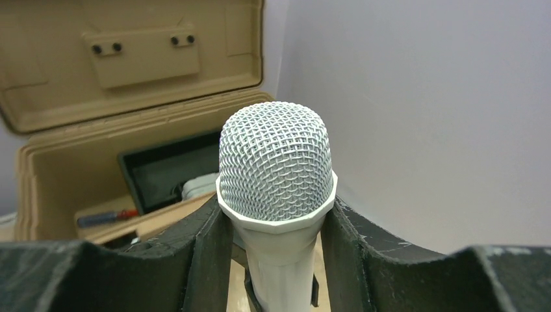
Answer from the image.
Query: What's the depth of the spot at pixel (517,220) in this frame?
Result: 370 millimetres
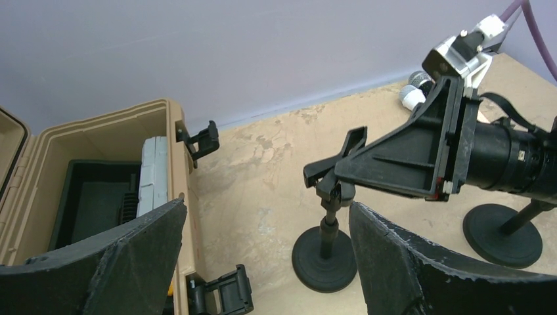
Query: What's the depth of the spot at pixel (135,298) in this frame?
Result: 94 millimetres
